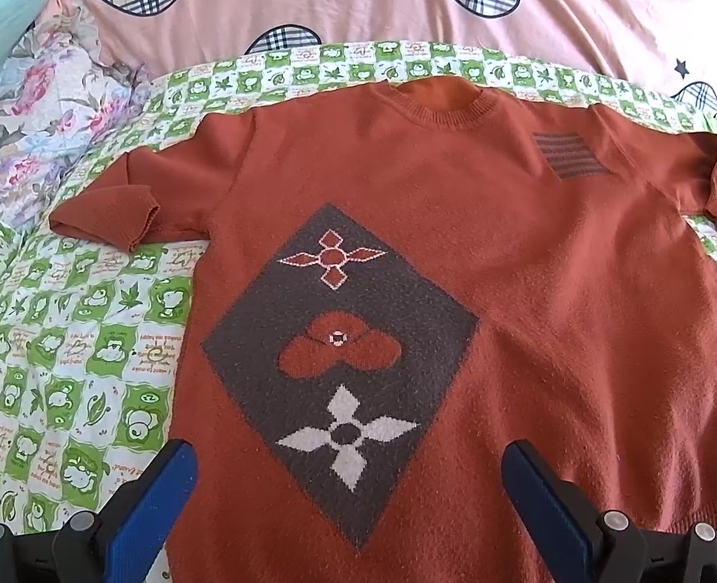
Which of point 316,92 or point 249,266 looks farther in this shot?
point 316,92

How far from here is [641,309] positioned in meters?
0.23

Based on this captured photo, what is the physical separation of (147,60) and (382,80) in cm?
39.8

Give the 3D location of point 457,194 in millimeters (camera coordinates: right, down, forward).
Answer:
(88, -88, 316)

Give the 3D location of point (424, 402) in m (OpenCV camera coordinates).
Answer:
(0.036, 0.059, 0.191)

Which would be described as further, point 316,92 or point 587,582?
point 316,92

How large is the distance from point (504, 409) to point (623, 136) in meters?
0.43

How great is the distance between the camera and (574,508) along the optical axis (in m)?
0.06

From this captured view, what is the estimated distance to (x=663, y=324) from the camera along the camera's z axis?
0.21 m

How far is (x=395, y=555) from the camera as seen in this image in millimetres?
138

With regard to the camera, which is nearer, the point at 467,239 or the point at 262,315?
the point at 262,315

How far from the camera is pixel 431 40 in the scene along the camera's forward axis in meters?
0.47

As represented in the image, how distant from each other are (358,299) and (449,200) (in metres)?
0.14

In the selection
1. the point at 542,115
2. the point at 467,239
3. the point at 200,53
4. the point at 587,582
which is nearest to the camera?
the point at 587,582

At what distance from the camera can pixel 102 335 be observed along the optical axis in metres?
0.23

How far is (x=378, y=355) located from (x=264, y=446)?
0.273ft

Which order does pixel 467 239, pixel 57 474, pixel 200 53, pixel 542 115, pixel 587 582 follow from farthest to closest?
1. pixel 200 53
2. pixel 542 115
3. pixel 467 239
4. pixel 57 474
5. pixel 587 582

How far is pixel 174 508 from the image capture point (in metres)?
0.08

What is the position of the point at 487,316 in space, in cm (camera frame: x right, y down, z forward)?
(8.3, 1.5, 23.0)

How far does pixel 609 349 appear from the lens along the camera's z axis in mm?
212

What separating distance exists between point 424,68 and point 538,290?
1.310ft

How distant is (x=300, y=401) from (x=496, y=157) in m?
0.32

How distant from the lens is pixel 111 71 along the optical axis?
439 mm
